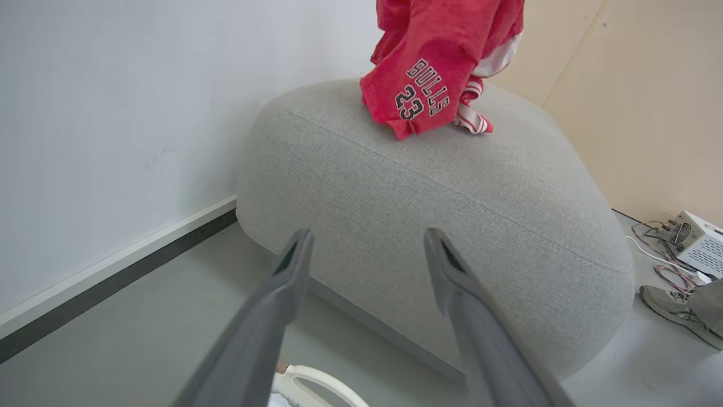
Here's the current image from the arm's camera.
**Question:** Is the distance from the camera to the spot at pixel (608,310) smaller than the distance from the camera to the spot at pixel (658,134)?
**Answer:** Yep.

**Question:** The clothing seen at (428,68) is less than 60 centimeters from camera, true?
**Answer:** Yep.

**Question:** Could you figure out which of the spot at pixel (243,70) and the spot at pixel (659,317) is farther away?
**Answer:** Probably the spot at pixel (659,317).

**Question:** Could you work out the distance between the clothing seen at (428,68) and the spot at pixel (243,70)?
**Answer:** My estimate is 32.4 centimeters.

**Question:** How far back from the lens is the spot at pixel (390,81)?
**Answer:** The depth is 33.2 centimeters.

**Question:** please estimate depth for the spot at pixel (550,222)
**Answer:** Maybe 30.3 centimeters.

